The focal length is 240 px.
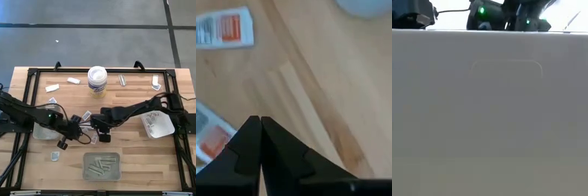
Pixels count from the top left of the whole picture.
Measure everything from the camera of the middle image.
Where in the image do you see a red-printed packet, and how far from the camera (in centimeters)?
(197, 127), 16.9 centimeters

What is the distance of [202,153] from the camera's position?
0.551ft

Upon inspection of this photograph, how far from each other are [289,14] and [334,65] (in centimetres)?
5.2

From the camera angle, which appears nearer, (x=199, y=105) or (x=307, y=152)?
(x=307, y=152)

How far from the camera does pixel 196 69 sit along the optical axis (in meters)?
0.18

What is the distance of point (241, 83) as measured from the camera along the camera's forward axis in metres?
0.18

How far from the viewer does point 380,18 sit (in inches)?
7.61

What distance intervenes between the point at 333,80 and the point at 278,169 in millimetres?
117

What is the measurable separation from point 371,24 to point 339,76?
0.05 m

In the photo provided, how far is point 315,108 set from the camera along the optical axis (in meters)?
0.18

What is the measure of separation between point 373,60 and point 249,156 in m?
0.15

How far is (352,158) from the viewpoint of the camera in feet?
0.59

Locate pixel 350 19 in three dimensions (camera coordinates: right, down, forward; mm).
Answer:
(41, -60, 192)

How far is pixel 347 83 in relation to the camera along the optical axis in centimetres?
18.6

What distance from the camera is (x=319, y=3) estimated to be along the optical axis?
19.1 centimetres

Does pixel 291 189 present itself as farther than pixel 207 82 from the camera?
No

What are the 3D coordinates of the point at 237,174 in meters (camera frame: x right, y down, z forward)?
(-0.014, 0.019, 0.057)

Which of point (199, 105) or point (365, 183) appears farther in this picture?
point (199, 105)
